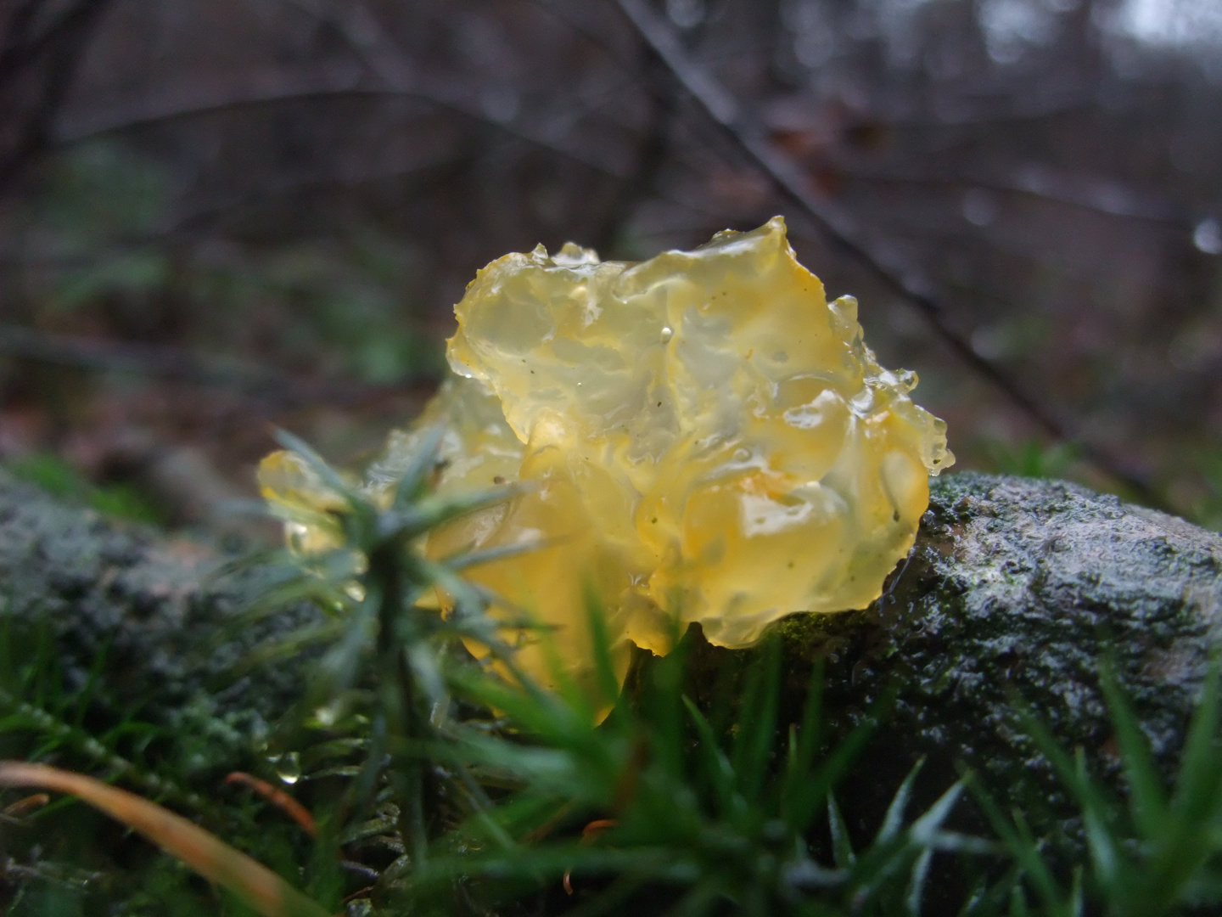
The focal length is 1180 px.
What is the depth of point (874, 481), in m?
0.065
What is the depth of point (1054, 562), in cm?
6.7
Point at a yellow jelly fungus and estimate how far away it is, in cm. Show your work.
Location: (674, 441)
Opposite edges: (272, 466), (952, 461)
Span in pixels = √((952 - 272)² + (466 - 461)²) = 680 px
True span ≈ 4.0 cm
Depth = focal length × true span / span in pixels = 1180 × 4.0 / 680 = 6.9 cm
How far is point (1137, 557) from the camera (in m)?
0.066
